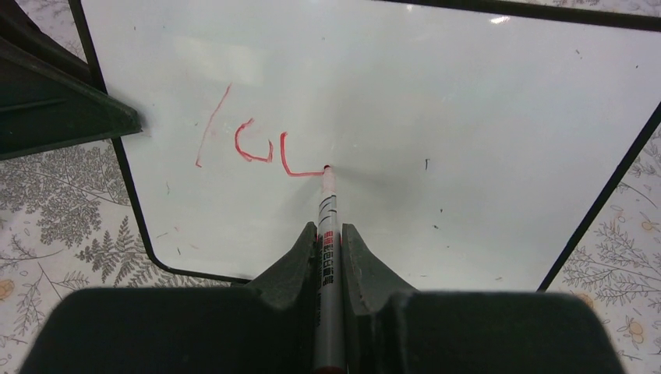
**Question:** Point (429, 132) vs the silver marker seen at (327, 210), which is nearer the lens?
**Answer:** the silver marker seen at (327, 210)

**Question:** Guess how far point (457, 185) is from the lens. Report lengths in cm.
**Answer:** 20.0 cm

**Question:** How far does point (206, 228) lie from the point of view of this shot (cm)?
**Answer:** 24.1 cm

**Question:** Depth check: is point (146, 266) in front of the board seen at (468, 117) from the camera's point of view? Write 1 for yes and 0 for no.
**Answer:** 0

**Question:** Along the viewing direction, how far away is point (390, 234) (cm)?
**Answer:** 22.6 cm

**Question:** Point (262, 118) — depth (cm)?
**Answer:** 19.0 cm

**Question:** Estimate depth: point (136, 61). Report lengths in cm.
**Answer:** 17.8 cm

